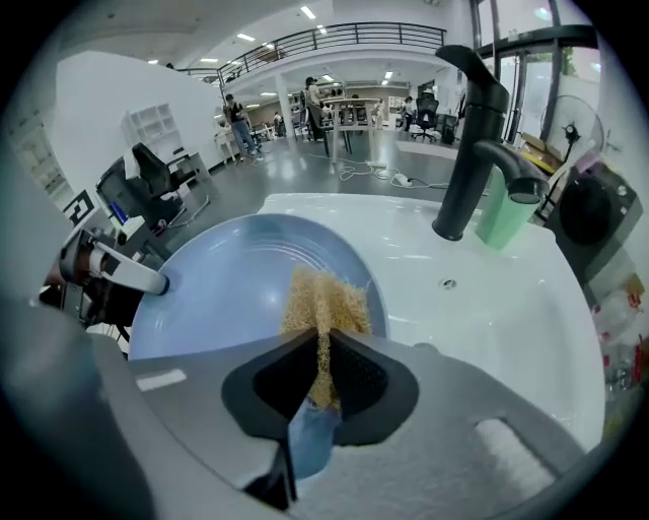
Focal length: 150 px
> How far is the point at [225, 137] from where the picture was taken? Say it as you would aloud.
two hundred ninety-one centimetres
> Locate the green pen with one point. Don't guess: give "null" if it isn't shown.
null
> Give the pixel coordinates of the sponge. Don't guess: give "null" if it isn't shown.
[325, 301]
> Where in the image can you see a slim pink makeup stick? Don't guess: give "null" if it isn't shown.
null
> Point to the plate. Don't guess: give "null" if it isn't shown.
[223, 295]
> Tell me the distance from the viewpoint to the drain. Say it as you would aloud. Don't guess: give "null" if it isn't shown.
fifteen centimetres
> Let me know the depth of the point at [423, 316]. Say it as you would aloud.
sixteen centimetres
